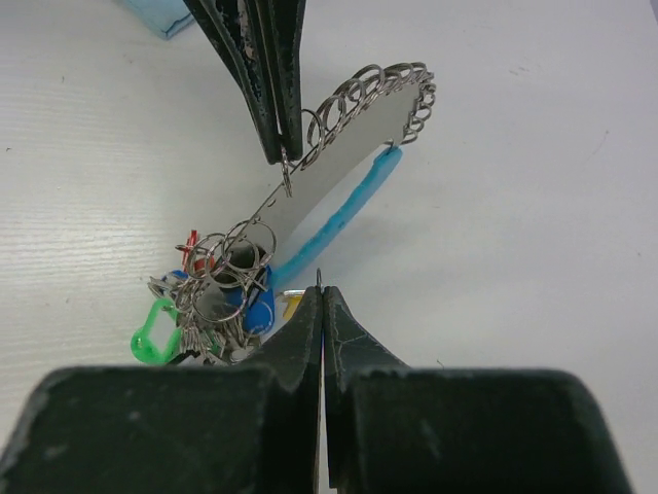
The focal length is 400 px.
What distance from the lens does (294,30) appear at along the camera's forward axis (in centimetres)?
11.2

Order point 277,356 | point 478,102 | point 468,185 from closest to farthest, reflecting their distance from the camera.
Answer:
point 277,356 → point 468,185 → point 478,102

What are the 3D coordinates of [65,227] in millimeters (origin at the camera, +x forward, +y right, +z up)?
(236, -157, 12)

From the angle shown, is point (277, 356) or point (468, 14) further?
point (468, 14)

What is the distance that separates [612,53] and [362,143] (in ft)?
1.504

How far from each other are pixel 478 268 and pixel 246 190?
188mm

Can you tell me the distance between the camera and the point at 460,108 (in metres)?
0.357

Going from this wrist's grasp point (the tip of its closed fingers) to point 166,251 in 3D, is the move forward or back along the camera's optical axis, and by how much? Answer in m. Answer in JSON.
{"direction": "forward", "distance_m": 0.100}

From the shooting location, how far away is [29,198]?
23.5 cm

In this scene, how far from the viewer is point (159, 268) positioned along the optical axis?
0.246m

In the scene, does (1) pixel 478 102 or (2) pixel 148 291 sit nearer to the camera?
(2) pixel 148 291

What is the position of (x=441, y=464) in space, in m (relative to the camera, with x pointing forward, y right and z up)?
(0.029, 0.008, -0.016)

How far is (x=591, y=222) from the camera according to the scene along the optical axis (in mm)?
369

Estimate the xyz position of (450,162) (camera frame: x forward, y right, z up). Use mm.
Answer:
(337, 103, 73)

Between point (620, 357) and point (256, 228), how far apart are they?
340 mm

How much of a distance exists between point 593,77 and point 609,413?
340 mm

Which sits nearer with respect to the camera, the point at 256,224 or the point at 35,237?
the point at 256,224

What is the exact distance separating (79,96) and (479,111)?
0.318 metres

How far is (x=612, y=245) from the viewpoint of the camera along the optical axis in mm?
369

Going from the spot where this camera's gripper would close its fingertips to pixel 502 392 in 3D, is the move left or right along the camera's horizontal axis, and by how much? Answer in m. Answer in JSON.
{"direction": "right", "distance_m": 0.016}

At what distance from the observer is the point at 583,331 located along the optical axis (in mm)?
331

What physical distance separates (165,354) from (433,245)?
0.664ft

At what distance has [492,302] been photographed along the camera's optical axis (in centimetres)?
31.2

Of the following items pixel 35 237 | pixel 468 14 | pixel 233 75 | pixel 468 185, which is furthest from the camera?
pixel 468 14

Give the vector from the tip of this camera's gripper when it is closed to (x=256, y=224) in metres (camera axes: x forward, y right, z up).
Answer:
(0.015, -0.028, 0.026)

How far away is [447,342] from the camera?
0.291 m

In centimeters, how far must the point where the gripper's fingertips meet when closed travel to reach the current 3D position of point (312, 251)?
10.2
